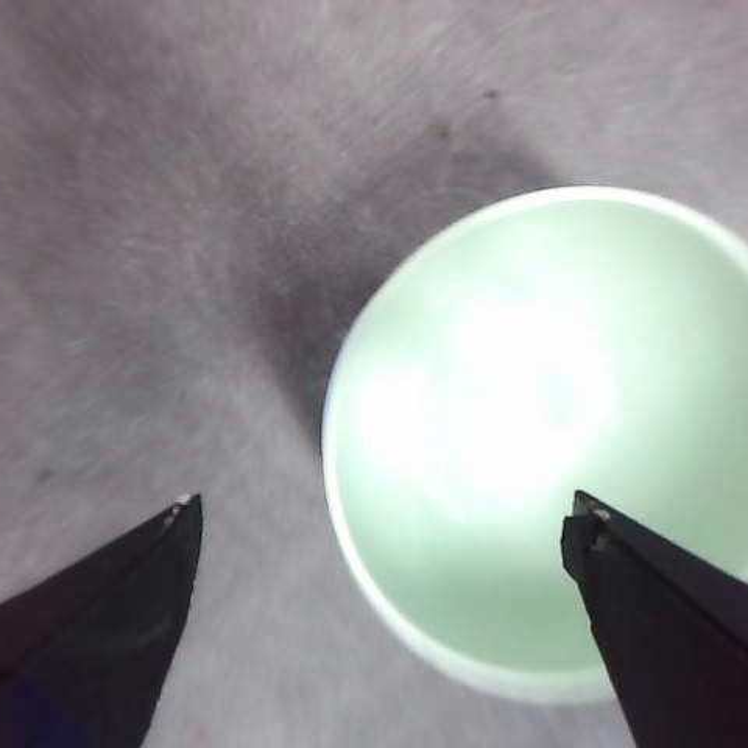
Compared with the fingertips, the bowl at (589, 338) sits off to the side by 76 millimeters to the right.
